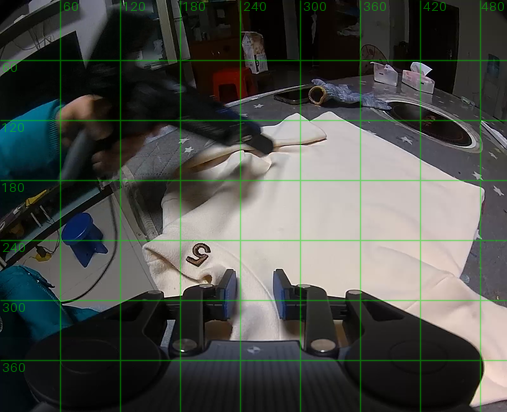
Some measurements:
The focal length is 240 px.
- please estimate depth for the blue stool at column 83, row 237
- The distance between the lens and the blue stool at column 83, row 237 is 93.4cm.
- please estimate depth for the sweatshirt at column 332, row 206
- The camera sees the sweatshirt at column 332, row 206 at a depth of 21.6cm.
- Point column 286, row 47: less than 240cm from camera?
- No
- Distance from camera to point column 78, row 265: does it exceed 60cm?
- Yes
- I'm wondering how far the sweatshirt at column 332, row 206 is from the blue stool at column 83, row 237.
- The distance from the blue stool at column 83, row 237 to the sweatshirt at column 332, row 206 is 116.8cm.
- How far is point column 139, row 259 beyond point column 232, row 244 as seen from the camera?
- Measured from the camera, point column 139, row 259 sits behind point column 232, row 244 by 84.7cm.
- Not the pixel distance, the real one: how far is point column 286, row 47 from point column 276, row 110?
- The direct distance between point column 286, row 47 and point column 276, row 110 works out to 470.9cm.
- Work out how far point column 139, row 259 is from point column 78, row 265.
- The actual distance between point column 139, row 259 and point column 78, row 265 is close to 41.7cm.
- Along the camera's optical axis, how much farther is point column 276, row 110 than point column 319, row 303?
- The front-to-back separation from point column 319, row 303 back to point column 276, row 110 is 34.3cm.
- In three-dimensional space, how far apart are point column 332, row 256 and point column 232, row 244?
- Point column 332, row 256 and point column 232, row 244 sit about 8.1cm from each other.
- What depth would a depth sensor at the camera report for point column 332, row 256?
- Measured from the camera, point column 332, row 256 is 17.7cm away.
